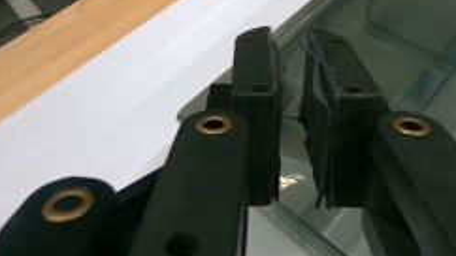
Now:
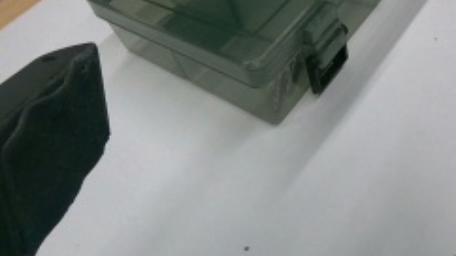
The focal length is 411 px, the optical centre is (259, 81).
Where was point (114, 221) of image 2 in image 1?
out of view
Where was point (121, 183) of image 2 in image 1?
out of view
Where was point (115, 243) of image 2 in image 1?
out of view
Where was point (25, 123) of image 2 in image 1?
on the gripper
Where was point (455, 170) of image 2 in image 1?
out of view
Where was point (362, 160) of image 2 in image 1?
out of view
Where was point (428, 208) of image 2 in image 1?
out of view
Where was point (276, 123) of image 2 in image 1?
out of view
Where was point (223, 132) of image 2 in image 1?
out of view
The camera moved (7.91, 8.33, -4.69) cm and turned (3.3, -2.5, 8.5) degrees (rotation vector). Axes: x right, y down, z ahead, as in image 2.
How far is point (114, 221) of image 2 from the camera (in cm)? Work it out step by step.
Match in image 1: out of view, so can't triangulate
Estimated depth: about 18.4 cm
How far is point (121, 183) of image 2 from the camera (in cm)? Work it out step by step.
Match in image 1: out of view, so can't triangulate
Estimated depth: about 19.7 cm
